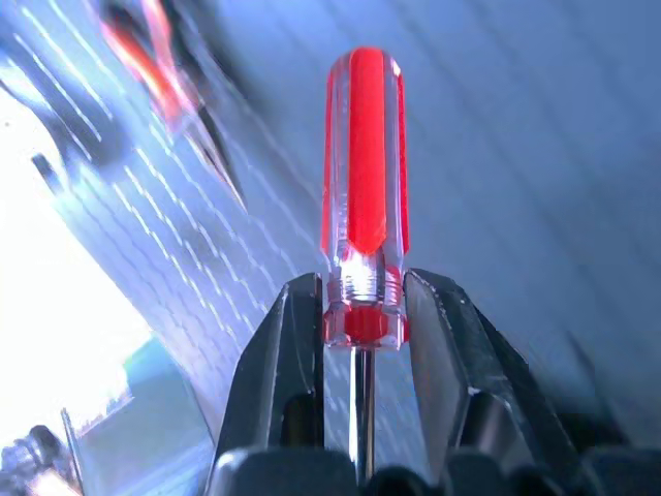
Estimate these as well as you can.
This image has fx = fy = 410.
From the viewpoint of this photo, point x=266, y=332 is 0.077 m away.
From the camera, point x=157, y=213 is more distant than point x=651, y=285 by 0.125 m.
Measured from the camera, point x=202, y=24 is 0.220 m away.
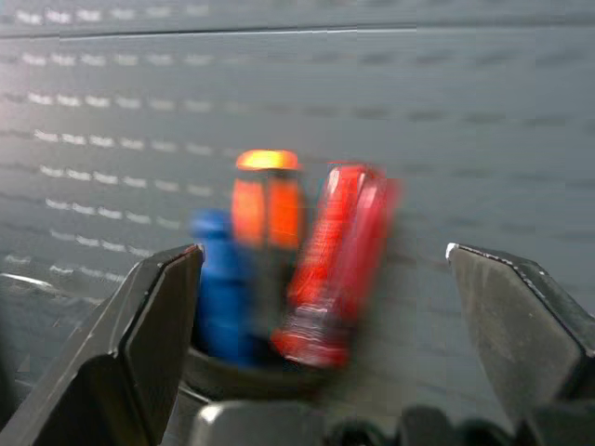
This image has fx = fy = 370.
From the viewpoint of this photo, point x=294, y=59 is 0.217 m away.
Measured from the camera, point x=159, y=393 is 0.072 m away.
